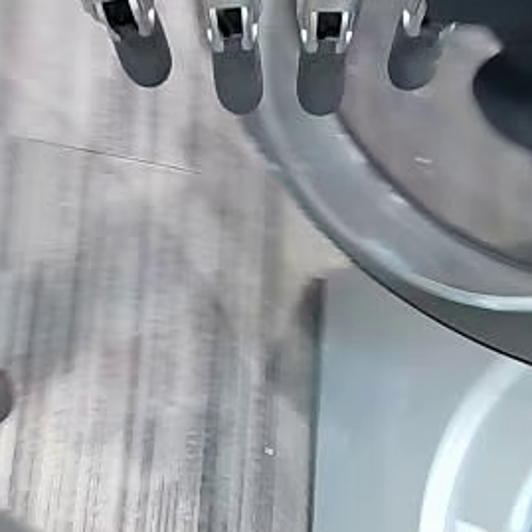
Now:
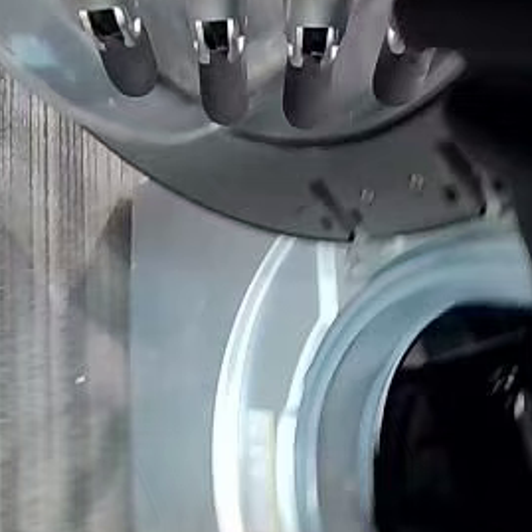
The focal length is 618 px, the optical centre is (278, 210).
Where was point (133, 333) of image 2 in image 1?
[321, 412]
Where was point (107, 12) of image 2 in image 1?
on the gripper
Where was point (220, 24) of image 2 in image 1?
on the gripper
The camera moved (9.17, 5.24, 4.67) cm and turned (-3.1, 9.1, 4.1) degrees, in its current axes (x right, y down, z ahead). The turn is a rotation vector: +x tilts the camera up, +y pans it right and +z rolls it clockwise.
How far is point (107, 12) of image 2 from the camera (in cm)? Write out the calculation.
Same point in image 1: it moves with the camera, so can't triangulate
Depth ≈ 13.6 cm
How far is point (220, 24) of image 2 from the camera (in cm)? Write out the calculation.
Same point in image 1: it moves with the camera, so can't triangulate
Depth ≈ 14.9 cm
